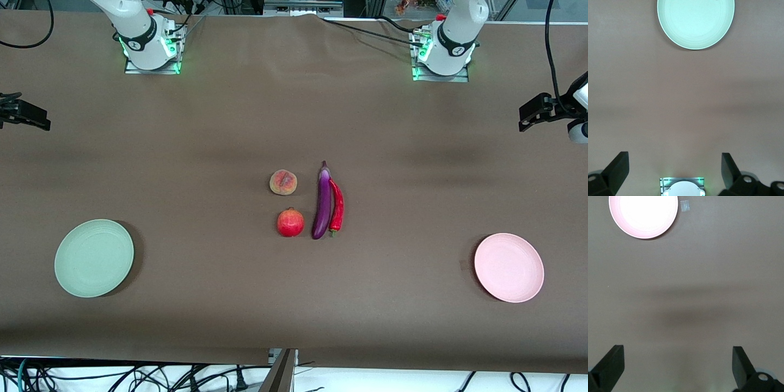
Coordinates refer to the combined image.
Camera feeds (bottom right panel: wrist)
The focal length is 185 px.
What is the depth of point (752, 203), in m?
0.535
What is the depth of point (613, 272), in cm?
58.4
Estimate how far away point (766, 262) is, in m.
0.566
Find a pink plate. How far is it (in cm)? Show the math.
Position in the image: (642, 202)
Opposite edges: (609, 202), (678, 202)
Size in pixels = 678 − 609 = 69 px
Actual size ≈ 19.9 cm
Depth = focal length × actual size / size in pixels = 185 × 19.9 / 69 = 53.4 cm
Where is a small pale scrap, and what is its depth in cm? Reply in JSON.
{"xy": [685, 206], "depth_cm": 54.2}
